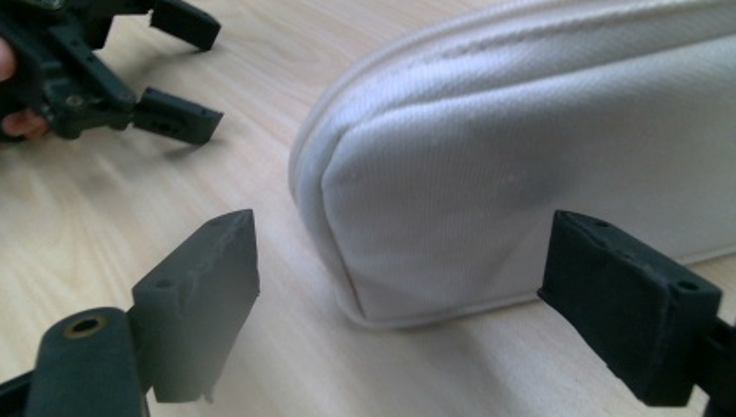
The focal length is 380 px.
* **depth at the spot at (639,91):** 3.8 inches.
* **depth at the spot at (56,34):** 6.7 inches.
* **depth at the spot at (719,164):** 4.6 inches.
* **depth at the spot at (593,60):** 3.8 inches.
